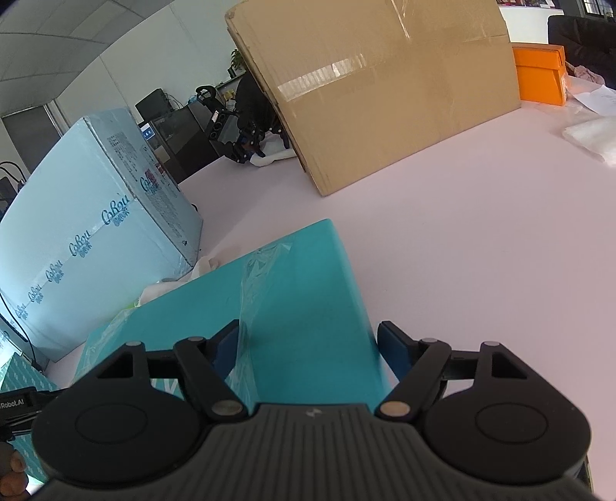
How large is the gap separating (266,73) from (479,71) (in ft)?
1.027

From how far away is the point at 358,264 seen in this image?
0.857 ft

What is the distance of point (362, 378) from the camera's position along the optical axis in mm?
105

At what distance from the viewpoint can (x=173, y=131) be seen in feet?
7.425

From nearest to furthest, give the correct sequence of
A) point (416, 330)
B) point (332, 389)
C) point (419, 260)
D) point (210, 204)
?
1. point (332, 389)
2. point (416, 330)
3. point (419, 260)
4. point (210, 204)

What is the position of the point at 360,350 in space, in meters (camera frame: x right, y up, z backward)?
(0.020, -0.039, -0.114)

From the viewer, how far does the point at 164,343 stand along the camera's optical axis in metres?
0.167

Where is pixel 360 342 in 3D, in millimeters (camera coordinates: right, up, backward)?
(21, -37, -116)

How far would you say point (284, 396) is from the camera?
0.109 m

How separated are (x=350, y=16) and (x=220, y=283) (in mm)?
324

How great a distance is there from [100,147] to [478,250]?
424 mm

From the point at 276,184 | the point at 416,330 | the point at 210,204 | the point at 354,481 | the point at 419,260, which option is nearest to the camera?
the point at 354,481

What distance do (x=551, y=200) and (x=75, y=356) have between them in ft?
2.447

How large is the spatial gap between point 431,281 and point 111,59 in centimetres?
441.0

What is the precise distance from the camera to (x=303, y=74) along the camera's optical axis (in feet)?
0.914

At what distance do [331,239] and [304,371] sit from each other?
0.080m

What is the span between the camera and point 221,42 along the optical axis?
271.7cm

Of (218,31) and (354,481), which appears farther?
(218,31)

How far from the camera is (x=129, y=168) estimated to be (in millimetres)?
311

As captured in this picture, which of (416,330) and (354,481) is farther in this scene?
(416,330)

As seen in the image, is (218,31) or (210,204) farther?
(218,31)

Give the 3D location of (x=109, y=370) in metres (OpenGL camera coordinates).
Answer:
(-0.061, -0.035, -0.066)

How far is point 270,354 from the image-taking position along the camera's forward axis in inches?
5.06
